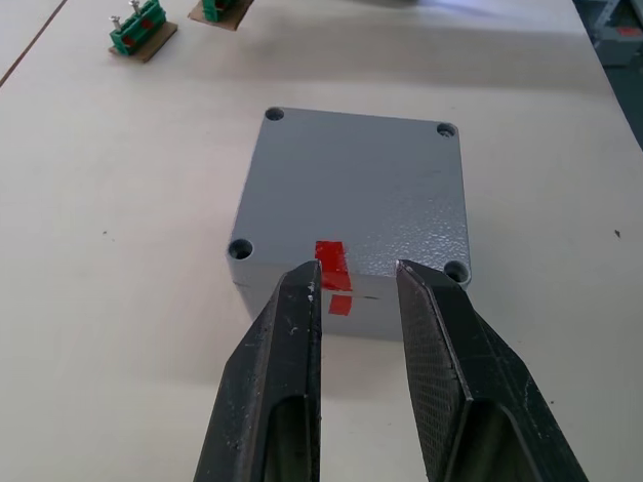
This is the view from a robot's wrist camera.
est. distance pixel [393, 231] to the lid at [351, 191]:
2 cm
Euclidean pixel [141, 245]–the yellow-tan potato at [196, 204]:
not in the image
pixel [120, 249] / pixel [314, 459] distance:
17 cm
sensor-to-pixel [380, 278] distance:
13 cm
